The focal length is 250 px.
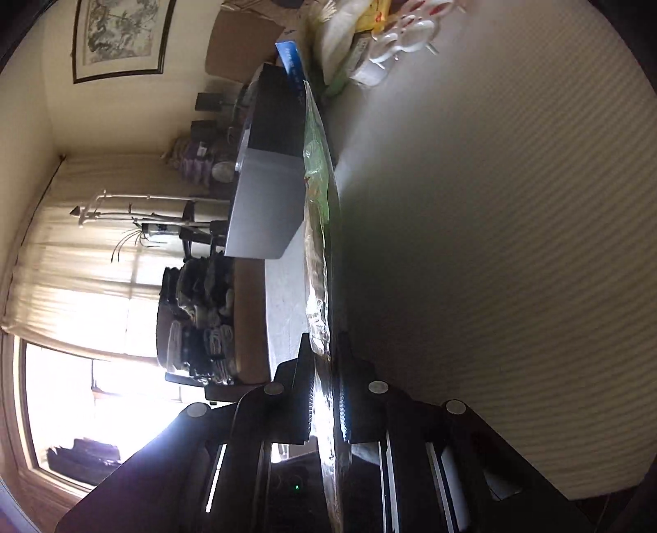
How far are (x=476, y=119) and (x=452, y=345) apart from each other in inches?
6.10

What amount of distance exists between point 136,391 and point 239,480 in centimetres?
226.9

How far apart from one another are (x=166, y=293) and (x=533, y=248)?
1512mm

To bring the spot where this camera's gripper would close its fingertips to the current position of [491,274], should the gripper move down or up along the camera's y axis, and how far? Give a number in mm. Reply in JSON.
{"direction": "up", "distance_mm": 35}

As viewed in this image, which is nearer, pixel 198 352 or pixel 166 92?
pixel 198 352

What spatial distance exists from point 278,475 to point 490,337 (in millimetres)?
254

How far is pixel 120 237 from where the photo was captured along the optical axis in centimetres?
138.5

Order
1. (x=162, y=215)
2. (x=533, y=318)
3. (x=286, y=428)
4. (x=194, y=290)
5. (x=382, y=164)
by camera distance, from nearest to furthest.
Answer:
(x=286, y=428), (x=533, y=318), (x=382, y=164), (x=194, y=290), (x=162, y=215)

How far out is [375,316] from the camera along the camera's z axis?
0.737 feet

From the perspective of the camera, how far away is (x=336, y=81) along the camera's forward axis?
0.25m

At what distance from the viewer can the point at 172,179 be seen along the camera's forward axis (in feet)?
6.04

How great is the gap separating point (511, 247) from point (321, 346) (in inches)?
4.51

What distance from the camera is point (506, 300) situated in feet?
0.37

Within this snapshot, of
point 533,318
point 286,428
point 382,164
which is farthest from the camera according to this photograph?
point 382,164

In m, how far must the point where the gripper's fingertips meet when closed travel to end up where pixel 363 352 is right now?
0.12

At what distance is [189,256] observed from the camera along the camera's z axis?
5.318 feet

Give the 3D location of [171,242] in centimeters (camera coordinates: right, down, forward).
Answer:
(-107.7, -20.9, 154.3)

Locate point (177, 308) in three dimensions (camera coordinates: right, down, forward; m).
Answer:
(-0.825, 0.207, 1.243)

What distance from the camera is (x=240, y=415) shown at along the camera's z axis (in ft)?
0.21

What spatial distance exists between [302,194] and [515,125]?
27.8 centimetres

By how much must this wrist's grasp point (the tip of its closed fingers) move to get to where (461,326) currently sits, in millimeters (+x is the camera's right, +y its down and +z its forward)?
(86, -2, 12)

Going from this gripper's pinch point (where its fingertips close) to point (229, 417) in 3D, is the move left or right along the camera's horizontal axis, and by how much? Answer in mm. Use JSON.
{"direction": "left", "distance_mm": 32}

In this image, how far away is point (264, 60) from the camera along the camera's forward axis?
1163mm

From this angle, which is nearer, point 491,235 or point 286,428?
point 286,428

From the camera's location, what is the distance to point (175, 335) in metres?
1.02

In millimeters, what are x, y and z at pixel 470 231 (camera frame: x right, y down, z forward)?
(93, -26, 139)

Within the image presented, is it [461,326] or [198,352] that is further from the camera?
[198,352]
